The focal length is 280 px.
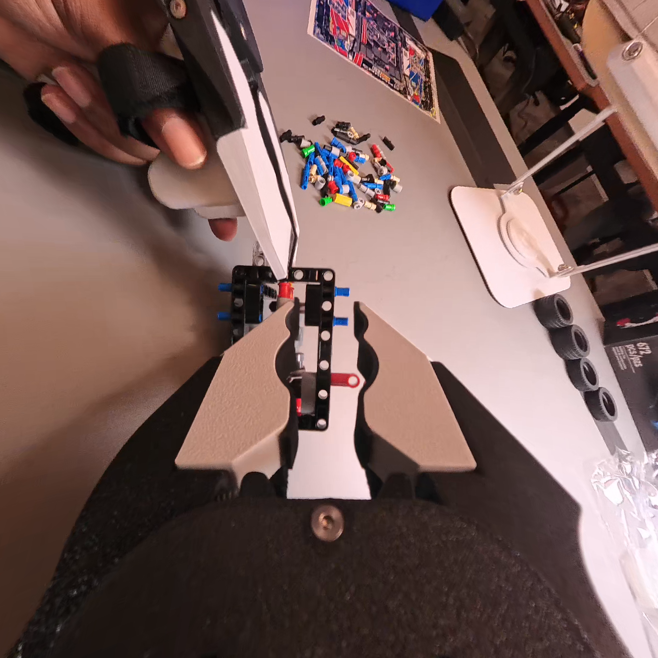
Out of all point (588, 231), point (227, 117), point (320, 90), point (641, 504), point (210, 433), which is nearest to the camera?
point (210, 433)

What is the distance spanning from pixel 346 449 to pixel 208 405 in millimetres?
137

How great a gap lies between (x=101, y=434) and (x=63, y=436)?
0.014m

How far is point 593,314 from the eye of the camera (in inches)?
17.46

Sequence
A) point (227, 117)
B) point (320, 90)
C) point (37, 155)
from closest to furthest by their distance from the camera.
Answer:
point (227, 117), point (37, 155), point (320, 90)

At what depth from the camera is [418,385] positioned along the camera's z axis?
0.083 m

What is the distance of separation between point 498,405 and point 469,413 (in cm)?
24.4

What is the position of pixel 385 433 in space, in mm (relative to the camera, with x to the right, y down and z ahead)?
(14, 26, 69)

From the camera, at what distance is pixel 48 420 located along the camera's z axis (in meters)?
0.128

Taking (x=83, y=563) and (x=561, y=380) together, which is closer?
(x=83, y=563)

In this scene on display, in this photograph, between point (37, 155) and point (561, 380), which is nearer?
point (37, 155)

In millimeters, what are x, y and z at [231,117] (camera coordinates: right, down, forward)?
(-38, -83, 108)

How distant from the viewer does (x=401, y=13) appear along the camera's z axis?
43.6 cm

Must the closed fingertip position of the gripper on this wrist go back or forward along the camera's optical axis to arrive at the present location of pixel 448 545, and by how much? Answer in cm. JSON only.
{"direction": "back", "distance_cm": 10.6}

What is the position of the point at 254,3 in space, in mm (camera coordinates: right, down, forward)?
(-75, -330, 280)

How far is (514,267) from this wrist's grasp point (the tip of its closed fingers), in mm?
328

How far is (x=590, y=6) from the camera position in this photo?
0.242 meters

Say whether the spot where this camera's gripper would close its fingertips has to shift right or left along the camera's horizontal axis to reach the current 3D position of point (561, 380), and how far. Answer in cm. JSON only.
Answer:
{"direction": "right", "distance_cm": 28.8}

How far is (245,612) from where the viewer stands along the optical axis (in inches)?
1.57

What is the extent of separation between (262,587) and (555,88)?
2.266m

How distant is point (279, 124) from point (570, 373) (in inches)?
17.25

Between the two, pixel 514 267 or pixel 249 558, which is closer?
pixel 249 558

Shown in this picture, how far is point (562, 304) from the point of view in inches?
14.21

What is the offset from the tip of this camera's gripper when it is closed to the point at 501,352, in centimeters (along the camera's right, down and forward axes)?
(18.8, 4.0, 14.9)

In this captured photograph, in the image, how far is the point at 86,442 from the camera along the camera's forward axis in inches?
5.18

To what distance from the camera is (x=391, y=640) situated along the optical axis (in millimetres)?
38

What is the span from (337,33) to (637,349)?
0.583 m
